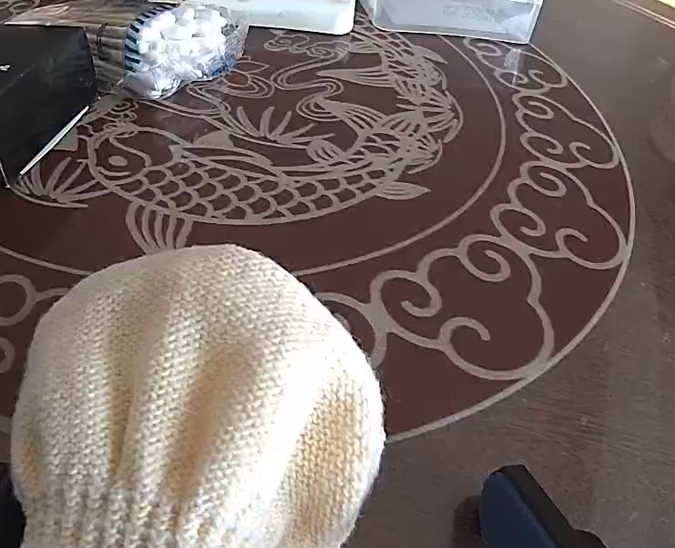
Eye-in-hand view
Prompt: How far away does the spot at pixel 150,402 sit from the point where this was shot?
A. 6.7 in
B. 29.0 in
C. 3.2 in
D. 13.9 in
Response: C

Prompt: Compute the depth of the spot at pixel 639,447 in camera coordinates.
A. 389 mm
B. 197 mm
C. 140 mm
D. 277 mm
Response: C

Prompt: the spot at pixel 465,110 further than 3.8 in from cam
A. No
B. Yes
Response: B

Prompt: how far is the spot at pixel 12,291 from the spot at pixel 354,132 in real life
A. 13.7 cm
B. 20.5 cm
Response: A

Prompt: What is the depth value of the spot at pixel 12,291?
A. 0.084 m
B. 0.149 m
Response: B

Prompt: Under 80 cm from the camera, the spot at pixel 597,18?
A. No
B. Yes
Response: B

